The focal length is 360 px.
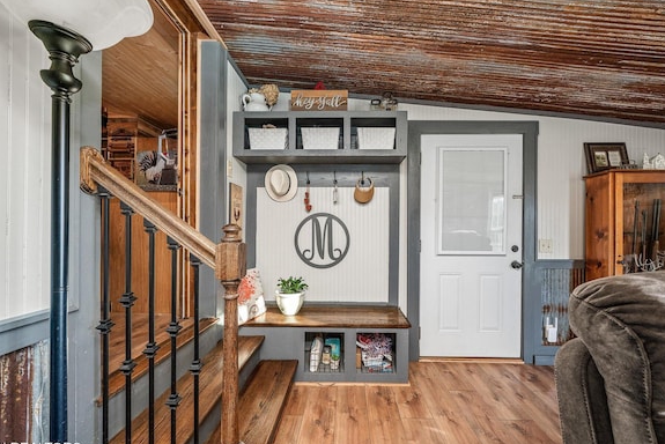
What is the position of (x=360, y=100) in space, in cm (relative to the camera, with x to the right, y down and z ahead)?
(25, -110, 322)

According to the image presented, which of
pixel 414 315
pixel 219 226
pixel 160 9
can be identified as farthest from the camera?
pixel 414 315

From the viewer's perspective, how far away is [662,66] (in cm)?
213

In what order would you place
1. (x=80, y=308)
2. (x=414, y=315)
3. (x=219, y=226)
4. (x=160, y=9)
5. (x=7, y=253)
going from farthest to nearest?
(x=414, y=315)
(x=219, y=226)
(x=160, y=9)
(x=80, y=308)
(x=7, y=253)

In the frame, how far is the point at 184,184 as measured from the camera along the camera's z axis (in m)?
2.39

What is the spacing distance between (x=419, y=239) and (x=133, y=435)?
242 cm

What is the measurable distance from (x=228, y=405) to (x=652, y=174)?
3385 millimetres

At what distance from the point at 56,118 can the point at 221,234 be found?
151 cm

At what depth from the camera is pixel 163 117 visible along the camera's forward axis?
397 centimetres

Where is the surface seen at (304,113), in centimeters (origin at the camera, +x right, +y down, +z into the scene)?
(-21, -82, 275)

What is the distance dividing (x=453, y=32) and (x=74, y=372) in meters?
2.39

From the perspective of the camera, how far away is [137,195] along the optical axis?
1278 millimetres

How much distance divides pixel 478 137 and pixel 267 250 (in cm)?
214

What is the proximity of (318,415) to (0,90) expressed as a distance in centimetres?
214

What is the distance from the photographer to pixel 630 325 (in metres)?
0.69

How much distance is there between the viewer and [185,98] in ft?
7.93

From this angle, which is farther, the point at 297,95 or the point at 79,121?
the point at 297,95

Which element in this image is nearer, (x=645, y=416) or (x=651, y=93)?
(x=645, y=416)

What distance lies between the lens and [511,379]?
2.76 m

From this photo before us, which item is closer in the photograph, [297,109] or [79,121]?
[79,121]

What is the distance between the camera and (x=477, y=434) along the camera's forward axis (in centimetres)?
202

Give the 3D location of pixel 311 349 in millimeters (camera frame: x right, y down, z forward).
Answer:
(-157, 981, 2752)

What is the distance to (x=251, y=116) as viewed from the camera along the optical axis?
2.75m
